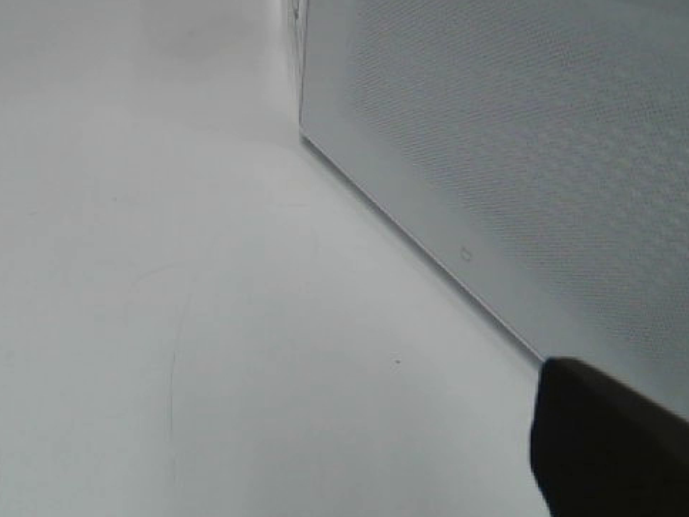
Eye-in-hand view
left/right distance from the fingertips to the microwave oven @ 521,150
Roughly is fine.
Right 131 millimetres
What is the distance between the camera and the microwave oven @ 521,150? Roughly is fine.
About 348 millimetres
